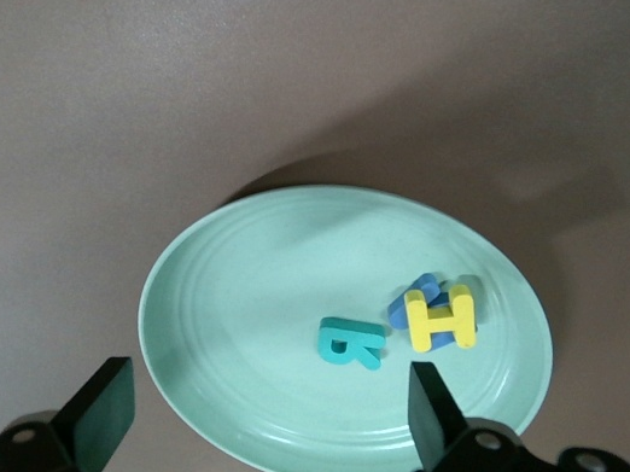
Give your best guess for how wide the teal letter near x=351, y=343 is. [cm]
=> I'd say 3.3 centimetres.
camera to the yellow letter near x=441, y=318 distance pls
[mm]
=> The camera is 212 millimetres from the yellow letter near x=441, y=318.
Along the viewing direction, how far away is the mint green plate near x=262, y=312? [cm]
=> Depth: 24.9 centimetres.
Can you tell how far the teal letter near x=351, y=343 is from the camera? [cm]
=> 23.7 centimetres from the camera.
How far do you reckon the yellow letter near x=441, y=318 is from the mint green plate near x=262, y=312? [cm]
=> Straight line: 9.2 centimetres.
